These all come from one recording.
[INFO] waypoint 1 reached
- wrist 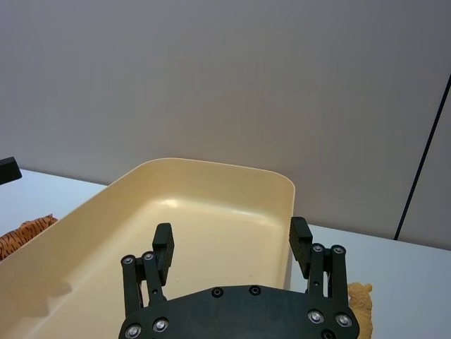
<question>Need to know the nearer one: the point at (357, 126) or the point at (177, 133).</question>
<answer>The point at (357, 126).</answer>
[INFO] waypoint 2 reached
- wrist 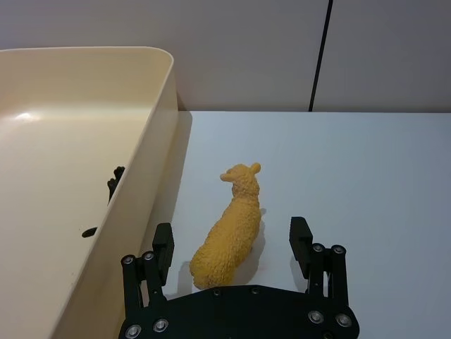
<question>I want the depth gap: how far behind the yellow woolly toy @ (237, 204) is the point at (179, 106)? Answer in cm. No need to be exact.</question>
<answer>Roughly 19 cm.</answer>
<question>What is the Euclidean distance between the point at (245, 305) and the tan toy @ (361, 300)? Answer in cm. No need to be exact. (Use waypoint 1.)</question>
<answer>Roughly 19 cm.</answer>
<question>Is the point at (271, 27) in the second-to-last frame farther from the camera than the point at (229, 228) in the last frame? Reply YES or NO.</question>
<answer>YES.</answer>
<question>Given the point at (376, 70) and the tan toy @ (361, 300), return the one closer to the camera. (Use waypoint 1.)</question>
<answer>The tan toy @ (361, 300).</answer>
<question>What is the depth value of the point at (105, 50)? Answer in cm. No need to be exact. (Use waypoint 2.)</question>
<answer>Roughly 31 cm.</answer>
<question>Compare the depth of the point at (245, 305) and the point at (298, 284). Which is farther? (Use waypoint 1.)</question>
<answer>The point at (298, 284).</answer>
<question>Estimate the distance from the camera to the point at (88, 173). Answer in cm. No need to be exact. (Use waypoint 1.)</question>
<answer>Roughly 55 cm.</answer>
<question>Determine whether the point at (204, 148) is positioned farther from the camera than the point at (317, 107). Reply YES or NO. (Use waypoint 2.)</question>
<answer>NO.</answer>
